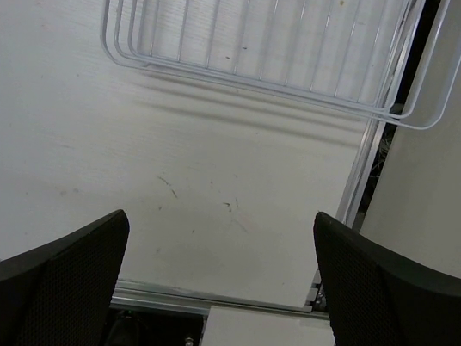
In the gripper's forward direction, the gap from the tips to the dish rack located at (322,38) measures 29.5 centimetres.
With respect to the fingers, the dish rack is located on the right.
